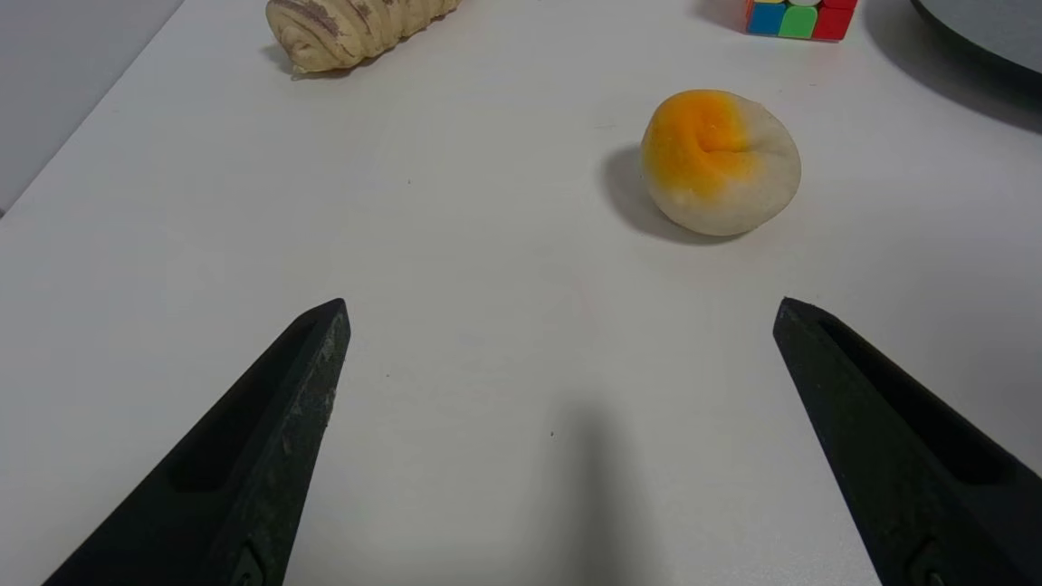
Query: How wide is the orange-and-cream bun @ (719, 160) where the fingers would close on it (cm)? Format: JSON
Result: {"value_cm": 6.3}
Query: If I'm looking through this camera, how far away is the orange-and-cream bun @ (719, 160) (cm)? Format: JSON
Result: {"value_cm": 22.0}
